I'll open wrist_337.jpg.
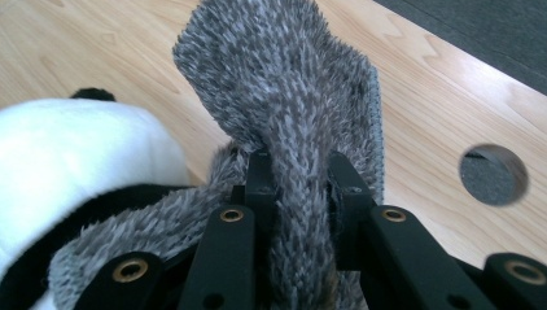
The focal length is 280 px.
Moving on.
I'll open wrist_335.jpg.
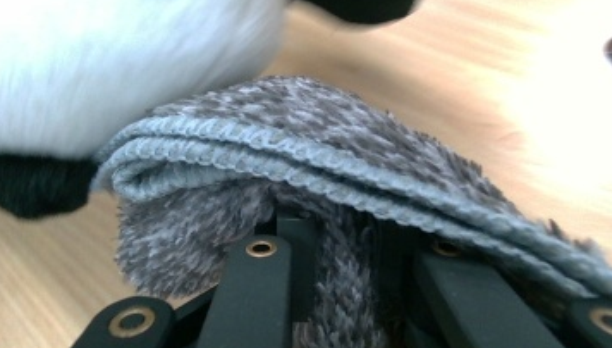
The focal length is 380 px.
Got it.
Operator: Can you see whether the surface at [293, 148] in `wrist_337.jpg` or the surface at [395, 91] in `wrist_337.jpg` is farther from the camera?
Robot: the surface at [395, 91] in `wrist_337.jpg`
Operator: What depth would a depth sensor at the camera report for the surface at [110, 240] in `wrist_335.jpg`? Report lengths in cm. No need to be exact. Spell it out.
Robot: twenty centimetres
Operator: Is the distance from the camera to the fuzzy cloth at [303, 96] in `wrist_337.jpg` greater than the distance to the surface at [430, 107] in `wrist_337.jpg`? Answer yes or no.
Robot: no
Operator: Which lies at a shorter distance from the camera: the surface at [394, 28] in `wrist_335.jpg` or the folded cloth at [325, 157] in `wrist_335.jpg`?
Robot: the folded cloth at [325, 157] in `wrist_335.jpg`
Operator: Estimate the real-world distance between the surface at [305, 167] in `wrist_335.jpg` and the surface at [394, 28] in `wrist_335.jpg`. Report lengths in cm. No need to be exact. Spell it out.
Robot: twenty-three centimetres
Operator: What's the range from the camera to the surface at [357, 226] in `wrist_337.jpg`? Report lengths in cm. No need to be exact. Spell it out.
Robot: eight centimetres
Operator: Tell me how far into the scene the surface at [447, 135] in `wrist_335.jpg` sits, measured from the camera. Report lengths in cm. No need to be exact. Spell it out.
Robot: twenty-two centimetres
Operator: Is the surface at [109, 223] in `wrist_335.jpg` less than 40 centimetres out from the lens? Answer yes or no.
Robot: yes
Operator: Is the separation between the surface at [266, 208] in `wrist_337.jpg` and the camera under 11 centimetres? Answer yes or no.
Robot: yes
